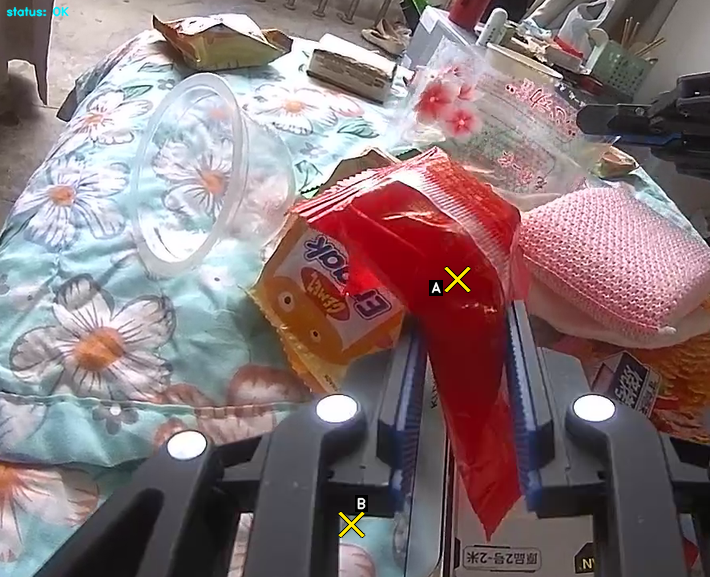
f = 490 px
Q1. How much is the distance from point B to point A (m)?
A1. 0.112 m

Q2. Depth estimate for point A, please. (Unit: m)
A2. 0.113 m

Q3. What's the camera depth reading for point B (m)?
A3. 0.171 m

